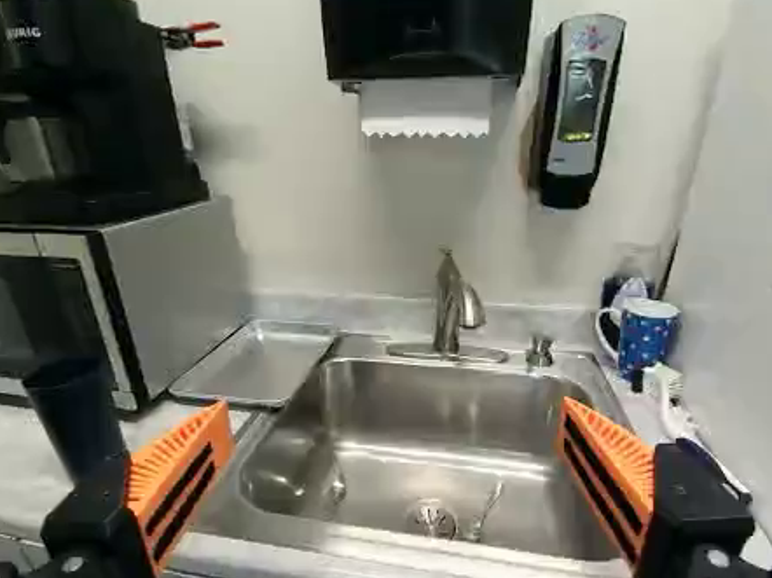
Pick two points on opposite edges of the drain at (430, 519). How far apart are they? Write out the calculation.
Real size ≈ 9.1 cm
Edges: (407, 519), (456, 519)
Size in the image = 456 - 407 = 49 px
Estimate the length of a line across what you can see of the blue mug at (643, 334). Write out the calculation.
Real size ≈ 12.5 cm
Edges: (626, 299), (657, 361)
Size in the image = √((657 - 626)² + (361 - 299)²) = 69 px
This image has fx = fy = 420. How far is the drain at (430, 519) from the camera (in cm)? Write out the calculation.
Distance = focal length · real size / size in the image = 420 · 9.1 / 49 = 78.0 cm
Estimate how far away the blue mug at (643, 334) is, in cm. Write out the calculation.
Distance = focal length · real size / size in the image = 420 · 12.5 / 69 = 76.1 cm
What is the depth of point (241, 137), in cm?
90.7
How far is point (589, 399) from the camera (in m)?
0.758
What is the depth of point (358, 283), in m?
1.002
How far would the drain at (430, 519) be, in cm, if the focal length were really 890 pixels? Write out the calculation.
Distance = focal length · real size / size in the image = 890 · 9.1 / 49 = 165.3 cm
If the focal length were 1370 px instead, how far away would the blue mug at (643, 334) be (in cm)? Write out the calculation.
Distance = focal length · real size / size in the image = 1370 · 12.5 / 69 = 248.2 cm
